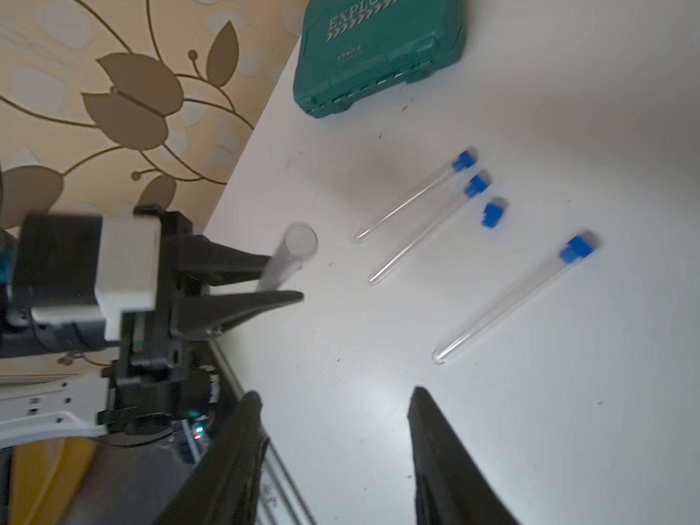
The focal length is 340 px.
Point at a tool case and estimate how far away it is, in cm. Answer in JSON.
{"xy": [384, 27], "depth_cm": 41.5}
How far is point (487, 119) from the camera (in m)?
0.355
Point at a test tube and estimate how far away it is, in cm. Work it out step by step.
Position in the image: (577, 249)
Opposite edges: (432, 357), (589, 240)
Span in the image = √((589 - 432)² + (357 - 240)²) = 196 px
Actual span ≈ 16.2 cm
Distance from the camera = focal length × actual span / span in the image = 340 × 16.2 / 196 = 28.1 cm
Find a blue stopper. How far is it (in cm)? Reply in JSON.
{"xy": [464, 161], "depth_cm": 35.3}
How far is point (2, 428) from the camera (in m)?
0.353
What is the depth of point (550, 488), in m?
0.248
